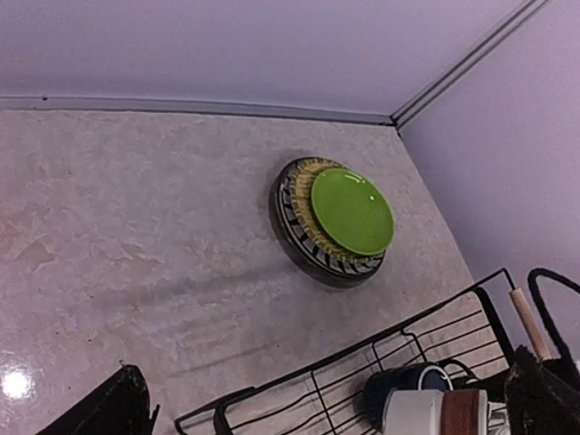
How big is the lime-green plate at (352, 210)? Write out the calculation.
Actual size ≈ 14.7 cm
Edge pixels: (317, 177), (386, 245)
Size in the image = sqrt((386 - 317)^2 + (245 - 177)^2) = 97 px
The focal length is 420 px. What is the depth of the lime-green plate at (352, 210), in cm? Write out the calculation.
Distance = focal length * actual size / size in the image = 420 * 14.7 / 97 = 63.6 cm
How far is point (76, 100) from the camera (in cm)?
49.3
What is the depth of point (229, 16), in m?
0.513
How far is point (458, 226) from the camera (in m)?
0.946
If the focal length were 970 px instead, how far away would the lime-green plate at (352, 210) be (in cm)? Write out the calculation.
Distance = focal length * actual size / size in the image = 970 * 14.7 / 97 = 147.0 cm
